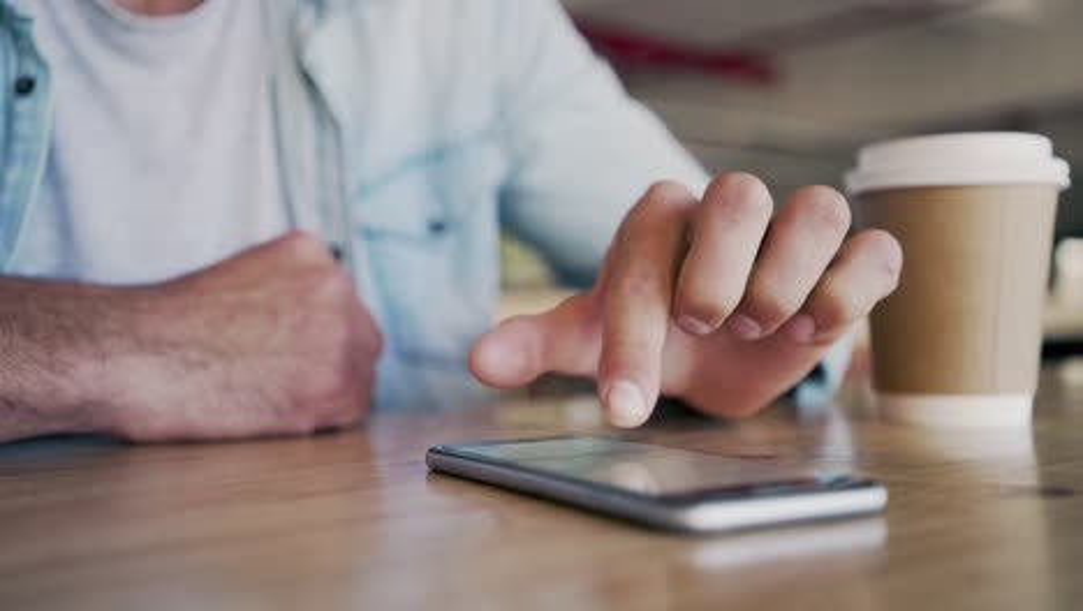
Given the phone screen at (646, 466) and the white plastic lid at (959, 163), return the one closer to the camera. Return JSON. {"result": "phone screen"}
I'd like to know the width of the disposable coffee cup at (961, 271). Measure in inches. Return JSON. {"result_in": 3.2}
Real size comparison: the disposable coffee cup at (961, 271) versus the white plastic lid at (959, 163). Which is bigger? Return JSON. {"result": "disposable coffee cup"}
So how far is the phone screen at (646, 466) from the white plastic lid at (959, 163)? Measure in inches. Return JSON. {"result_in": 10.0}
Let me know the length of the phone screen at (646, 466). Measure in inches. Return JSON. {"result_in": 4.6}
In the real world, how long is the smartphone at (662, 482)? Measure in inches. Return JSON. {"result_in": 5.1}
